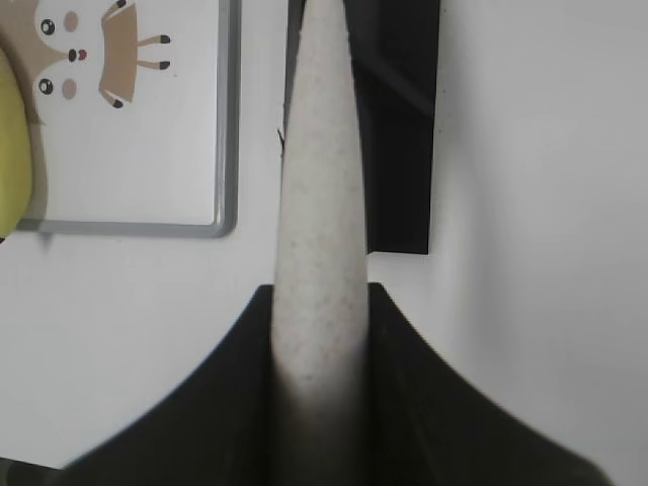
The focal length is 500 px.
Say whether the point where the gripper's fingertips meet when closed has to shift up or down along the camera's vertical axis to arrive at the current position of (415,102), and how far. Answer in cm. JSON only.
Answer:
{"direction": "up", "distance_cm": 8.3}

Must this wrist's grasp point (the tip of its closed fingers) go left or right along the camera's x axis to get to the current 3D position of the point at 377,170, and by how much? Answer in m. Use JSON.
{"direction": "right", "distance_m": 0.029}

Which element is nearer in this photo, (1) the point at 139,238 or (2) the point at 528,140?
(2) the point at 528,140

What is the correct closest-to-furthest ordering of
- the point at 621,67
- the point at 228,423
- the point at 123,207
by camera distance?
1. the point at 228,423
2. the point at 621,67
3. the point at 123,207

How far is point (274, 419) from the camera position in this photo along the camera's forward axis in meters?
0.090

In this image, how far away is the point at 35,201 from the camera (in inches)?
12.57

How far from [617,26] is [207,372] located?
26.6 centimetres

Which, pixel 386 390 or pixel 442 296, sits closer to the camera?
pixel 386 390

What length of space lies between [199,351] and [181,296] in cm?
3.6

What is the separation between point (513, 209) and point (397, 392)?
209 millimetres

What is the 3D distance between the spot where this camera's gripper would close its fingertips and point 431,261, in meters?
0.163

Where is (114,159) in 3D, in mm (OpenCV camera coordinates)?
(-129, -40, 306)

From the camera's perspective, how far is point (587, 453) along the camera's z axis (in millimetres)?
258

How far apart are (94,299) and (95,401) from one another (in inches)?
2.58

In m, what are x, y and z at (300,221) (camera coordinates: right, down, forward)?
(-0.005, -0.001, 0.097)

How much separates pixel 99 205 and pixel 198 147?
7.5 centimetres

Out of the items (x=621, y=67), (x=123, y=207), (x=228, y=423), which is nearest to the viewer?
(x=228, y=423)

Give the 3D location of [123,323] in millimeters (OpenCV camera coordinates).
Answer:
(-127, 62, 314)

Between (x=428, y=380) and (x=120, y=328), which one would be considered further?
(x=120, y=328)

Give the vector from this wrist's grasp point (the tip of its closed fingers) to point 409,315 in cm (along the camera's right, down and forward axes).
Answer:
(4.8, 2.5, 15.5)

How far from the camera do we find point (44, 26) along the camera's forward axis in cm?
31.5

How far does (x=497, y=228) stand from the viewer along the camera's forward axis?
265mm

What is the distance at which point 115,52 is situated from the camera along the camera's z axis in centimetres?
30.5

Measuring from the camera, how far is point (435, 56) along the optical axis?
0.872 ft

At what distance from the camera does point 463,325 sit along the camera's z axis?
0.885 feet

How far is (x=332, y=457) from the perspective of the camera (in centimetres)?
8.5

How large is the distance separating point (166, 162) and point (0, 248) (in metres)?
0.136
